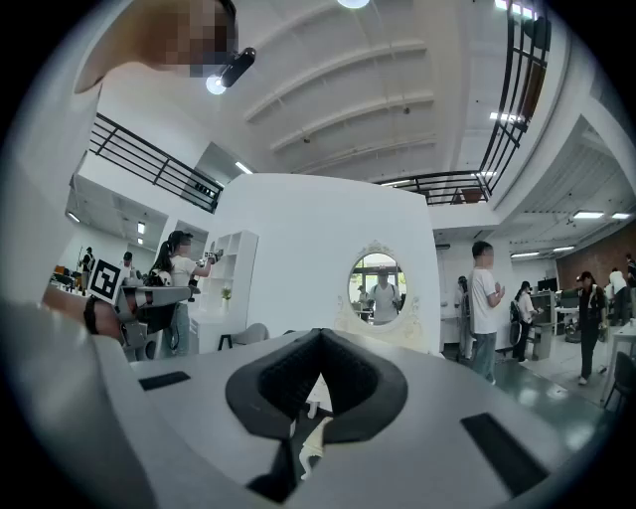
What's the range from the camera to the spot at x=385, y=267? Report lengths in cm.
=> 114.0 centimetres, roughly.
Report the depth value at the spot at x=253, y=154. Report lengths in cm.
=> Close to 425.2 centimetres.
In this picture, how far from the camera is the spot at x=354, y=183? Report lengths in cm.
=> It's roughly 147.0 centimetres from the lens.
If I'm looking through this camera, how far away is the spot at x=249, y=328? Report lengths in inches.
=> The spot at x=249, y=328 sits about 59.1 inches away.
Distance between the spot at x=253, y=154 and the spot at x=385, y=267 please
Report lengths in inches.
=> approx 213.8 inches
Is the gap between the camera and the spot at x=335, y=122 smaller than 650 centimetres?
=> Yes
